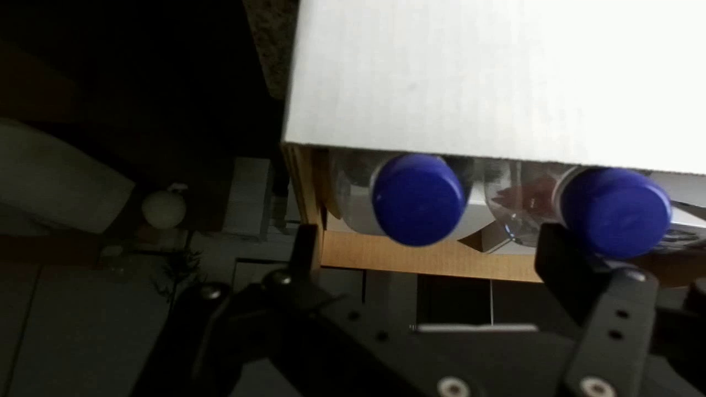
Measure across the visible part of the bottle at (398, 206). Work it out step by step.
Real size: about 3.1 cm
Opposite edges: (396, 240), (402, 153)
Size in pixels = sqrt((402 - 396)^2 + (240 - 153)^2) = 87 px
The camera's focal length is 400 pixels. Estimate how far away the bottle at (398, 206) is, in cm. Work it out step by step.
Depth = focal length * real size / size in pixels = 400 * 3.1 / 87 = 14.3 cm
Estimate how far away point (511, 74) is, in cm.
15.3
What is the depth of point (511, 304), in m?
1.448
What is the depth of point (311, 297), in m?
0.107
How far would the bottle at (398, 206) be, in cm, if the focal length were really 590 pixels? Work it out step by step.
Depth = focal length * real size / size in pixels = 590 * 3.1 / 87 = 21.0 cm
